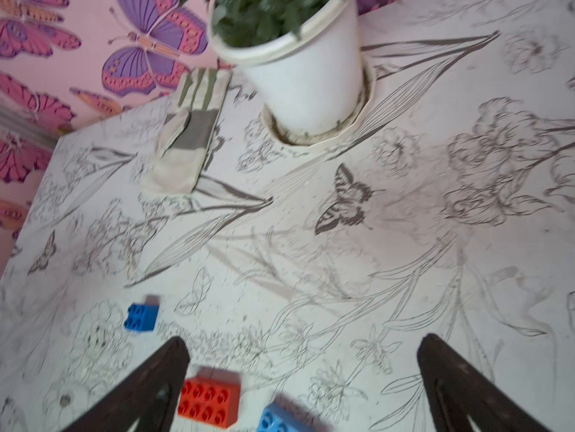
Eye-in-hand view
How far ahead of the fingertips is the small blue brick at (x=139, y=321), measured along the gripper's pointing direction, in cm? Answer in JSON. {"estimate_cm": 16.1}
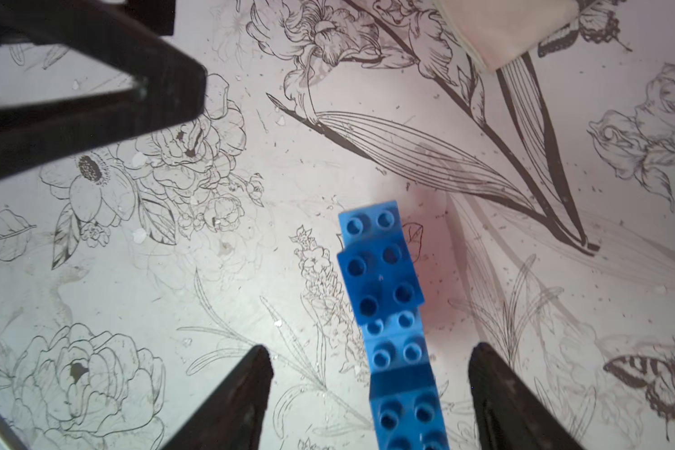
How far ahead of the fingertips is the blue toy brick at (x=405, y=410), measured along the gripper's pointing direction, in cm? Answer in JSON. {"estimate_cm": 1.8}
